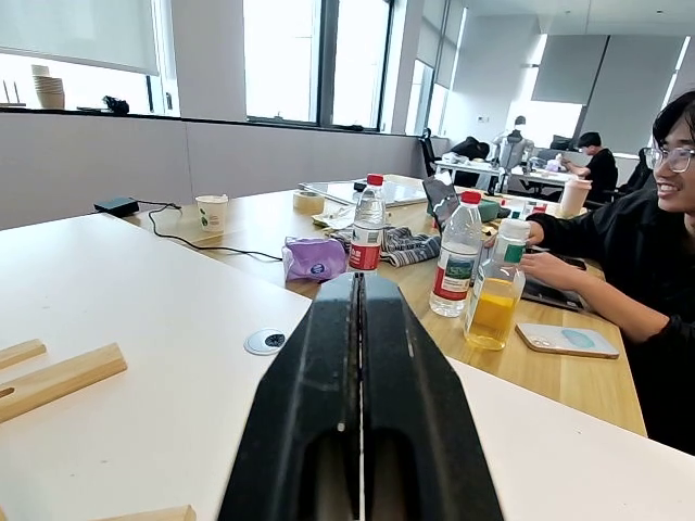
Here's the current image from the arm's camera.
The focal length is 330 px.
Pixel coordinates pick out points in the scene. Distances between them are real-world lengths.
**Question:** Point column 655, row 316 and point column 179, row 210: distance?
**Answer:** 126.6 centimeters

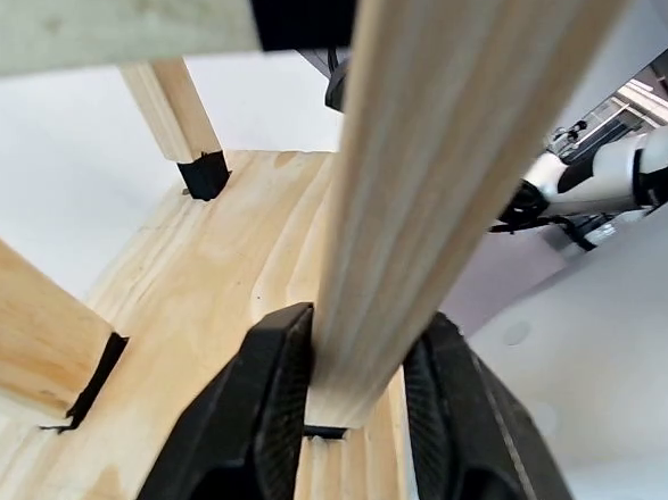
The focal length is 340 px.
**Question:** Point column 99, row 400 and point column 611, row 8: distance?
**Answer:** 17.5 centimeters

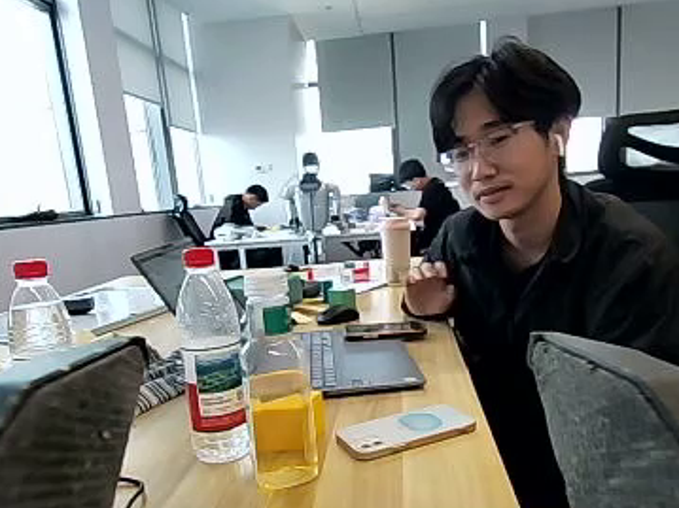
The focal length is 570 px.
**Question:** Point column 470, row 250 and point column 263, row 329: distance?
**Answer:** 58.4 centimeters

